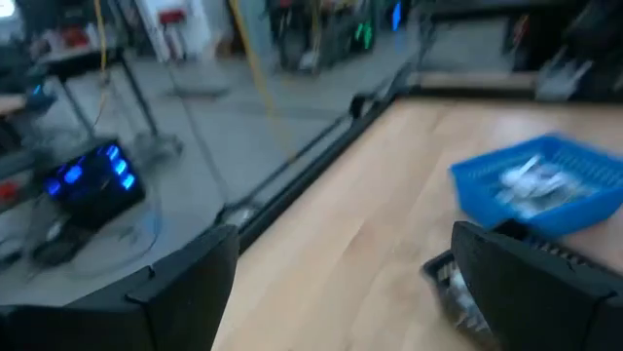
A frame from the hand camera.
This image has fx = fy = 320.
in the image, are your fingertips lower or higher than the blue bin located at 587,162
Lower
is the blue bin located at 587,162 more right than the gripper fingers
Yes
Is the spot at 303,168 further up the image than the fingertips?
Yes
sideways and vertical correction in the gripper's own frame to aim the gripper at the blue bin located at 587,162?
Right by 294 mm, then down by 46 mm
